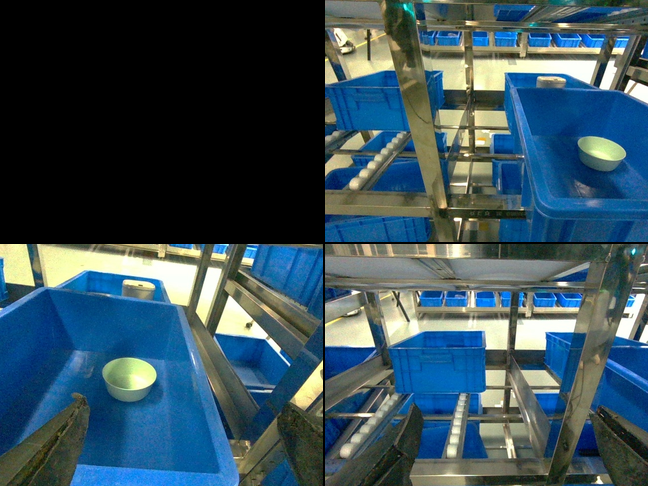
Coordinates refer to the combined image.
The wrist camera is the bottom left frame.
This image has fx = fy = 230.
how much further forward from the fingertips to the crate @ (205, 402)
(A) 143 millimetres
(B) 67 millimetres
A
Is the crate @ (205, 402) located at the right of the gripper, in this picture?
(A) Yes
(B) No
A
